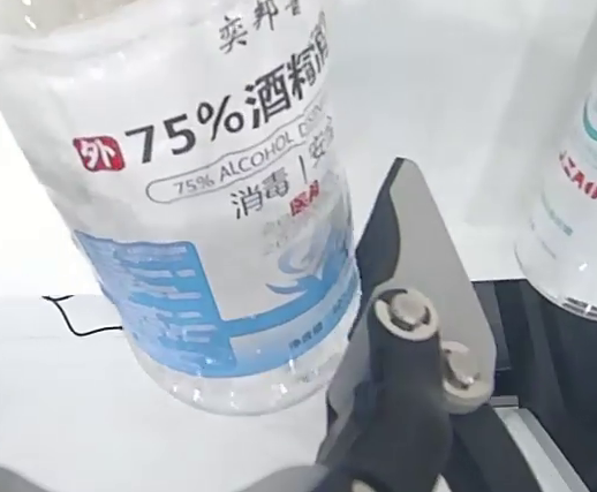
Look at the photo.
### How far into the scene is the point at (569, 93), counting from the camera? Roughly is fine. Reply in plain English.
The point at (569, 93) lies at roughly 6 inches from the camera.

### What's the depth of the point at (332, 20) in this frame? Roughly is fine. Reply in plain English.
The camera depth at the point at (332, 20) is 5 inches.

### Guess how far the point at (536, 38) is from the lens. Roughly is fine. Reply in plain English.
From the lens, the point at (536, 38) is about 6 inches away.

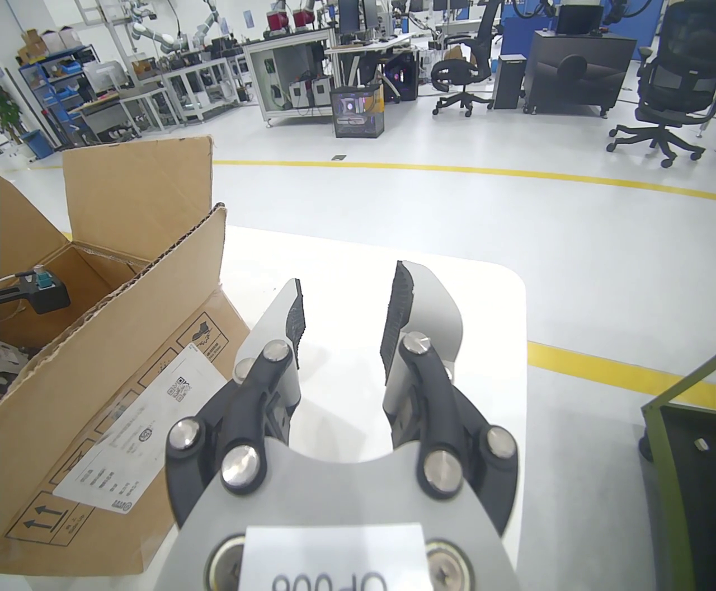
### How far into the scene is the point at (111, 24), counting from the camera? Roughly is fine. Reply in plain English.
The point at (111, 24) lies at roughly 140 inches from the camera.

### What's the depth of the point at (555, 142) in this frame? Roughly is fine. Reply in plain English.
The camera depth at the point at (555, 142) is 83 inches.

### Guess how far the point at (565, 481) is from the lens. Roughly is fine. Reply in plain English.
From the lens, the point at (565, 481) is about 25 inches away.

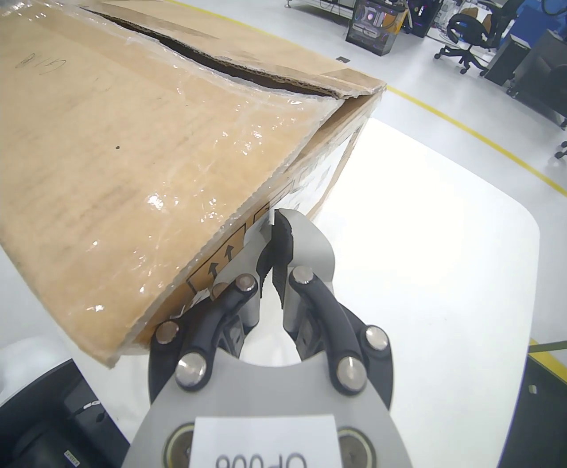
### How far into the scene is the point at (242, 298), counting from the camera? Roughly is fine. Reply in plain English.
The point at (242, 298) lies at roughly 3 inches from the camera.

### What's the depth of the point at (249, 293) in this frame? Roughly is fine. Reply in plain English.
The camera depth at the point at (249, 293) is 3 inches.

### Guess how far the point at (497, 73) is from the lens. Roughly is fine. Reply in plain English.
From the lens, the point at (497, 73) is about 88 inches away.

